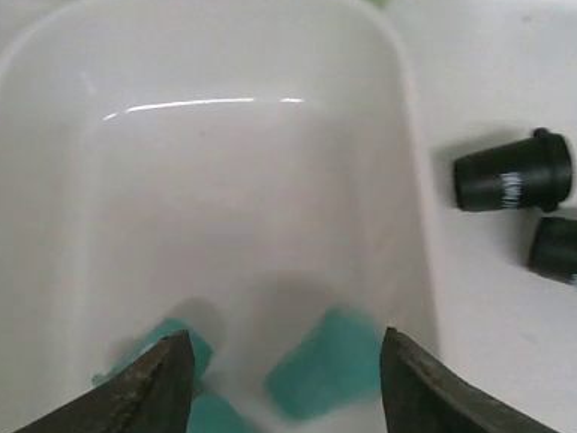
sensor-to-surface at (327, 29) distance: 25.3 cm
distance from camera to the surface at (243, 337): 24.4 cm
the surface at (319, 108) depth estimate: 28.9 cm
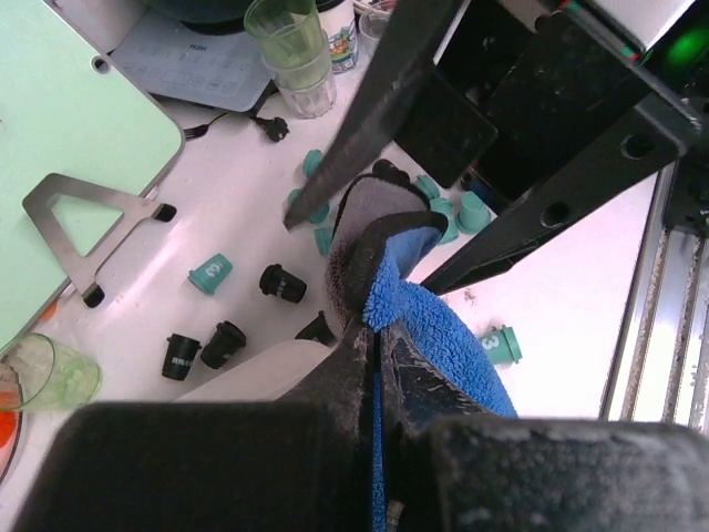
sensor-to-surface at (448, 255) distance: 46.4 cm
distance from camera to the surface at (462, 345): 14.8 cm
the surface at (153, 128) depth estimate: 50.6 cm
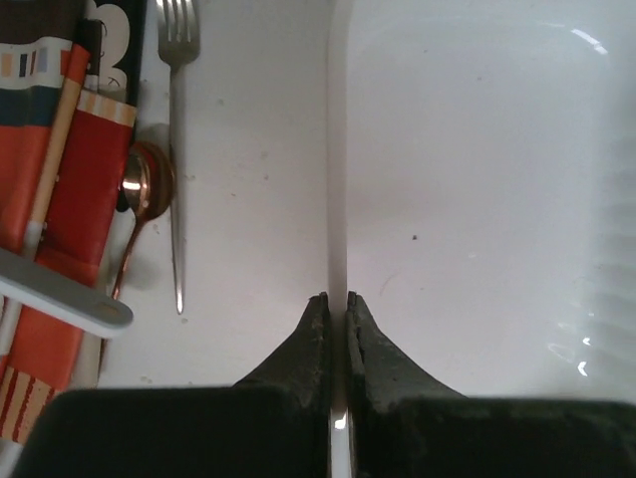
sensor-to-surface at (502, 261) distance: 26.8 cm
distance from camera to the surface at (202, 187): 27.0 cm
the surface at (294, 187) depth estimate: 26.8 cm
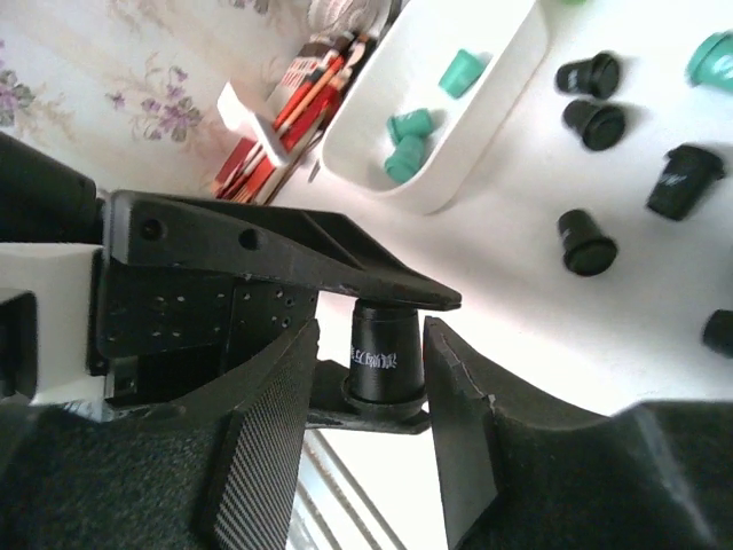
sensor-to-surface at (573, 314) distance: 32.1 cm
distance from camera to the surface at (645, 232): 31.1 cm
the surface at (281, 87) depth estimate: 70.9 cm
